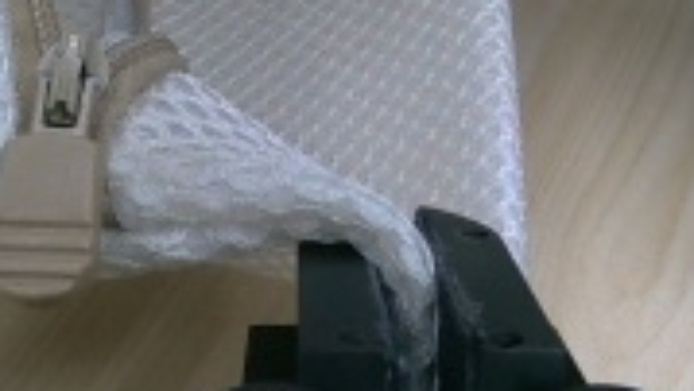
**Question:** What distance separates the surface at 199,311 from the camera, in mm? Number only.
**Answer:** 147

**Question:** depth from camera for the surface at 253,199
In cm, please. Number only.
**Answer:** 9.1

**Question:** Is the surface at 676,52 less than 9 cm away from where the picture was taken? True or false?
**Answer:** False.

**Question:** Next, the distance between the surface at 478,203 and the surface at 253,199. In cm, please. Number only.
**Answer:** 4.3

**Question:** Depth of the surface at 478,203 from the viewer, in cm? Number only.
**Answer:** 12.3

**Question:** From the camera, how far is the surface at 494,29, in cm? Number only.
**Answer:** 13.9

